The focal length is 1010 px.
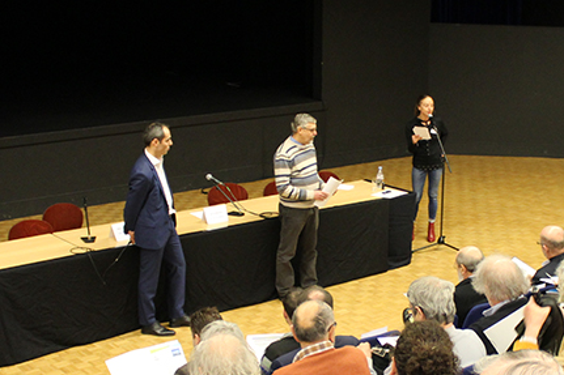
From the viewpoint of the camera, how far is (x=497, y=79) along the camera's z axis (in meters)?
14.0

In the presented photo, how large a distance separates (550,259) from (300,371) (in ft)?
9.44

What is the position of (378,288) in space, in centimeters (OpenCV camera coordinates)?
(84, 87, 868)

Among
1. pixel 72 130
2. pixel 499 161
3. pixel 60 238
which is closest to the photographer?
pixel 60 238

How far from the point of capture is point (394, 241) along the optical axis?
30.1ft

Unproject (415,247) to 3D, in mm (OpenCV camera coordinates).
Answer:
(1296, 584, 9744)

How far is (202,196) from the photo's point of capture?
1158cm

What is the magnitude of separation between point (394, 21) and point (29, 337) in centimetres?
747

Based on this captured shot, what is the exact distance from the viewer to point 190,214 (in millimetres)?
8308

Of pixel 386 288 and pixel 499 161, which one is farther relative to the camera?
pixel 499 161

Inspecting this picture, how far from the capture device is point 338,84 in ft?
42.0

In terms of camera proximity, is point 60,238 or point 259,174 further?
point 259,174

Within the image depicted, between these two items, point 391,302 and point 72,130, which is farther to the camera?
point 72,130

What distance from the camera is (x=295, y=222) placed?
811 centimetres

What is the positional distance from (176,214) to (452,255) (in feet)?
9.48

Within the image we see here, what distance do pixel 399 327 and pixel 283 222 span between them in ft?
4.22

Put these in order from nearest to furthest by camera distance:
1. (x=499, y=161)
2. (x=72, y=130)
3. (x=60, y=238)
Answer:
(x=60, y=238) → (x=72, y=130) → (x=499, y=161)

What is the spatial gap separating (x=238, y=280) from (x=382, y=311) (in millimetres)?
1199

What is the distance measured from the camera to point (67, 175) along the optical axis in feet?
35.6

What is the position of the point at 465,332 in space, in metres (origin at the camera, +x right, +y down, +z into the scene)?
(0.85, 0.67, 4.62)

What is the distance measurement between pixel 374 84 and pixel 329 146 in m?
1.07

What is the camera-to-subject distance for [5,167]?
34.3ft

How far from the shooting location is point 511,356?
2.52 meters
